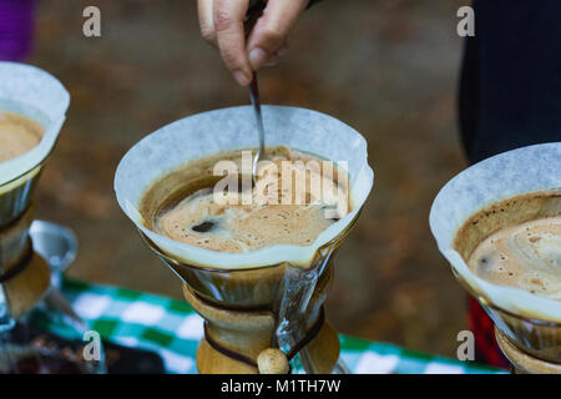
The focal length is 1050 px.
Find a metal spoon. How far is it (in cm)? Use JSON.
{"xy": [258, 124], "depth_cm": 64.1}
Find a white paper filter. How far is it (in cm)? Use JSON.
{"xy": [242, 136], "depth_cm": 65.2}
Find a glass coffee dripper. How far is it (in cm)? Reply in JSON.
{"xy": [262, 278], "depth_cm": 54.7}
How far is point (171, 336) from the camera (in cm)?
74.8
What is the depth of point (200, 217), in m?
0.627
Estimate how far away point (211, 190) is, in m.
0.649
